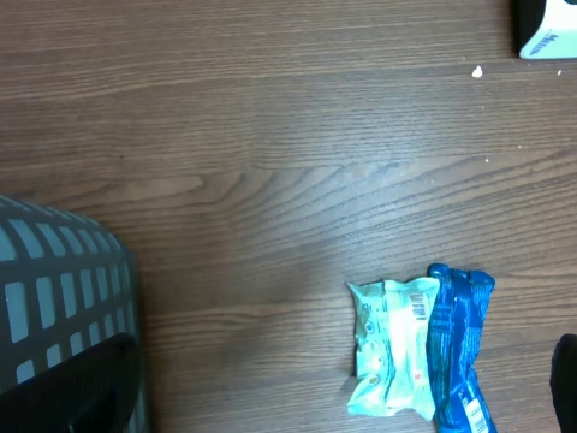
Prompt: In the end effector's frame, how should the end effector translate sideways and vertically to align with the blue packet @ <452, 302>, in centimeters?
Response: right by 10 centimeters; down by 16 centimeters

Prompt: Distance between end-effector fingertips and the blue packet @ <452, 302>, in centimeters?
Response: 29 centimeters

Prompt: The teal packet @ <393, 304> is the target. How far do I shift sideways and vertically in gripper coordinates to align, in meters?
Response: right by 0.05 meters; down by 0.15 meters

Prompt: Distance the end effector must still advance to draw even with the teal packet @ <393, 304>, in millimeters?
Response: 212 millimeters

